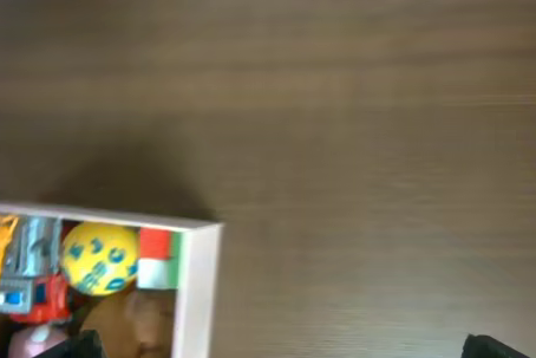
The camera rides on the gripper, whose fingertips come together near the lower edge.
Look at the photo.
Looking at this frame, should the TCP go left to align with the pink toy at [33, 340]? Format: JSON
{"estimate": true}

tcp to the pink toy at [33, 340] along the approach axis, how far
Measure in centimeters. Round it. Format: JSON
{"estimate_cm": 17}

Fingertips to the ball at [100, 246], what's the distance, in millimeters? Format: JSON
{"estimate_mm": 247}

